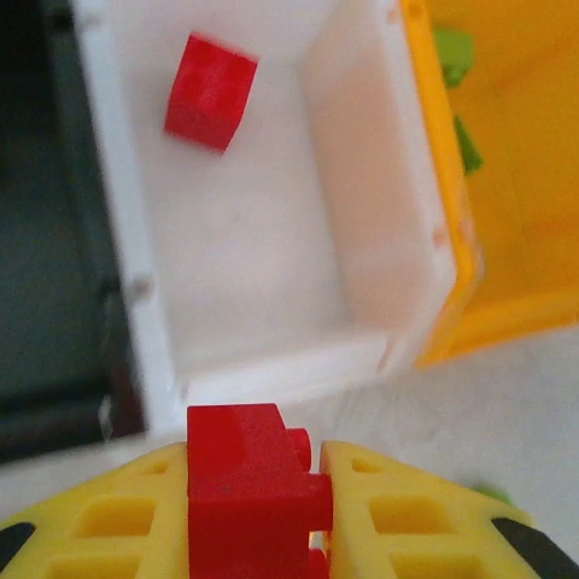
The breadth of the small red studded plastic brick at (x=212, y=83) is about 3.1cm.
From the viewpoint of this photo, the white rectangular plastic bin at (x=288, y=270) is 24.4cm away.
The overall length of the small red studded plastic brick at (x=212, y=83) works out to 4.5cm.
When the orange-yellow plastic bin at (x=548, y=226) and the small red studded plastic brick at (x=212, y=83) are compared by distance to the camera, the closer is the small red studded plastic brick.
